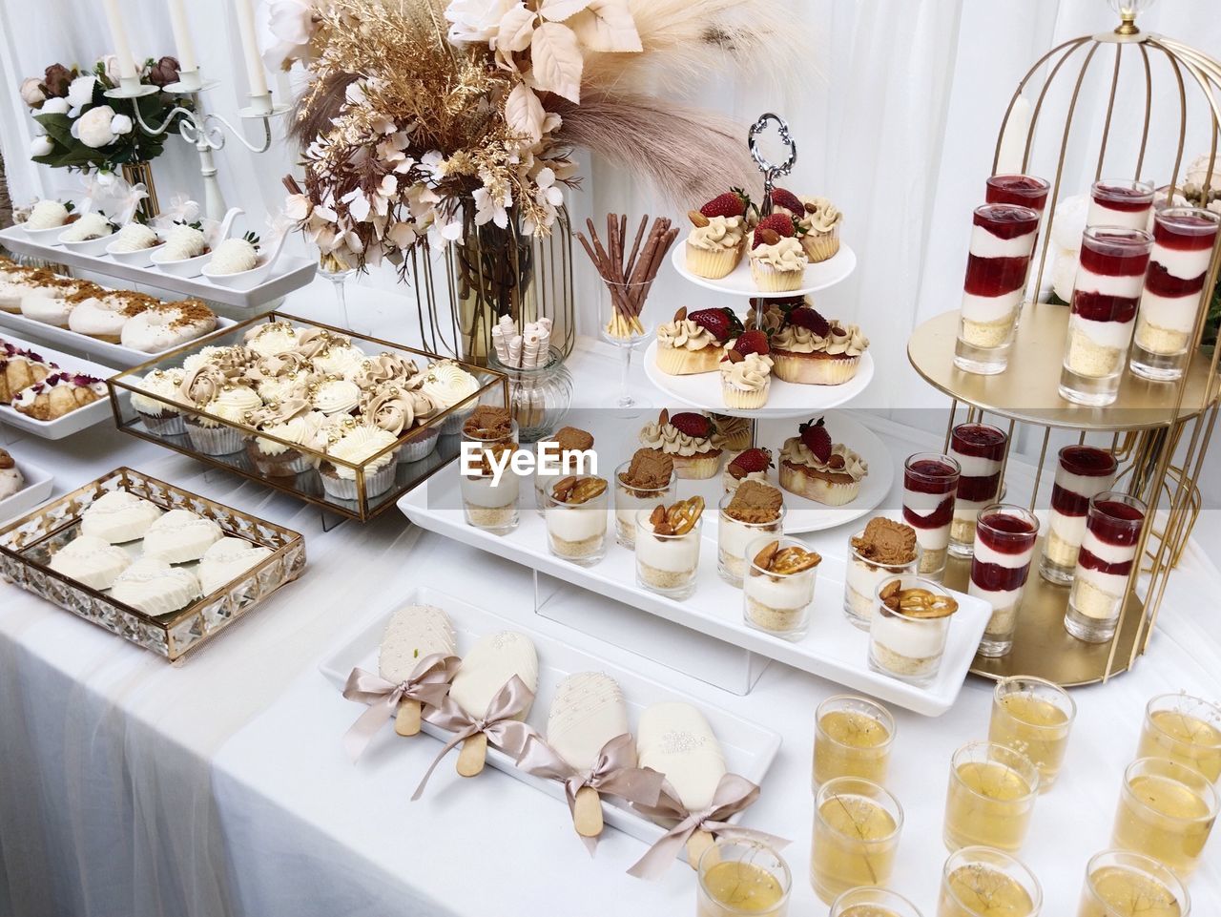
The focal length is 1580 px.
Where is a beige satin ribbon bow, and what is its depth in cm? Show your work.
Position in the image: (700, 822)
Opposite edges: (628, 871), (757, 798)
Apparent size = √((757 - 628)² + (871 - 798)²) = 148 px
Physical size ≈ 8.9 cm
Distance = focal length · physical size / apparent size = 1580 · 8.9 / 148 = 95.0 cm
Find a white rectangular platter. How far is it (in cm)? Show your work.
Position in the image: (720, 597)
Opposite edges: (398, 505), (964, 671)
Apparent size = √((964 - 398)² + (671 - 505)²) = 590 px
Physical size ≈ 40.5 cm
Distance = focal length · physical size / apparent size = 1580 · 40.5 / 590 = 108.5 cm
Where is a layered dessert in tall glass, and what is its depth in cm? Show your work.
Position in the image: (1103, 313)
Opposite edges: (1085, 403), (1121, 228)
Apparent size = √((1121 - 1085)² + (403 - 228)²) = 179 px
Physical size ≈ 10.8 cm
Distance = focal length · physical size / apparent size = 1580 · 10.8 / 179 = 95.3 cm
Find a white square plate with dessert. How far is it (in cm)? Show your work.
Position in the image: (553, 668)
Opposite edges: (337, 650), (770, 767)
Apparent size = √((770 - 337)² + (767 - 650)²) = 449 px
Physical size ≈ 30.1 cm
Distance = focal length · physical size / apparent size = 1580 · 30.1 / 449 = 105.9 cm
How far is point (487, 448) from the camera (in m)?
1.156
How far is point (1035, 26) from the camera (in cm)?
119.6
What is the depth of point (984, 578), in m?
1.073
